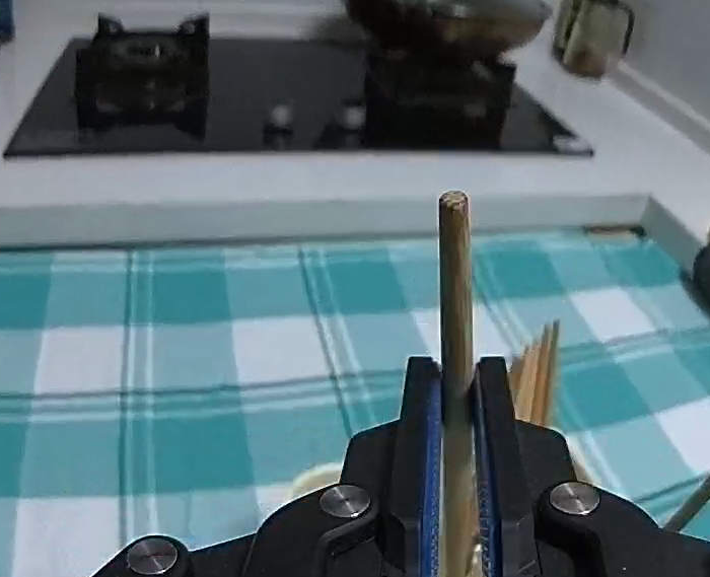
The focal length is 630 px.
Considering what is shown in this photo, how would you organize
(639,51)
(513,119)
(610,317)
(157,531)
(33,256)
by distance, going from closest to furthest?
(157,531) → (33,256) → (610,317) → (513,119) → (639,51)

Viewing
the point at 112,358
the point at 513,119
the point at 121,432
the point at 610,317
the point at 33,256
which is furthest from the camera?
the point at 513,119

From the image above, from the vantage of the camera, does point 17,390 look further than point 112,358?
No

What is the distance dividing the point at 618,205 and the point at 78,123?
0.668 m

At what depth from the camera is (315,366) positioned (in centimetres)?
52.4

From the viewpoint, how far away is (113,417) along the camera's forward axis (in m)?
0.454

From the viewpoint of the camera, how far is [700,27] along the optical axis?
2.791 ft

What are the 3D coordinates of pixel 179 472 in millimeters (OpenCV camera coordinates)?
(-128, 132, 426)

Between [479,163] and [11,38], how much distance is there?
2.677 feet

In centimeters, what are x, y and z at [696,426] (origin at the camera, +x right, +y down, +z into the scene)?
(30.1, 13.3, 49.6)

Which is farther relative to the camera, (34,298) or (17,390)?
(34,298)

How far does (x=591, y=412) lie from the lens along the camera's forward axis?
0.508m

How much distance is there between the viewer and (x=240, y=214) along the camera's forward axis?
614 mm

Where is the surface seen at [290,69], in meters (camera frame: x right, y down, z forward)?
(-0.102, -0.321, 0.888)

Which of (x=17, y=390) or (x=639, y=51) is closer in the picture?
(x=17, y=390)

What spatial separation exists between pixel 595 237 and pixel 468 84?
297mm

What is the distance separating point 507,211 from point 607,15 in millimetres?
603

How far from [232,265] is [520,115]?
0.493 metres

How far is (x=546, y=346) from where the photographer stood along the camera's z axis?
33.8 centimetres

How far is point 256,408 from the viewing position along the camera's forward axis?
1.579ft

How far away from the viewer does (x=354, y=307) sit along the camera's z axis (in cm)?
58.5

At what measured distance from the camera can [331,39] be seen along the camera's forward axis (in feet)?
3.411

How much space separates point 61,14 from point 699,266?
42.41 inches
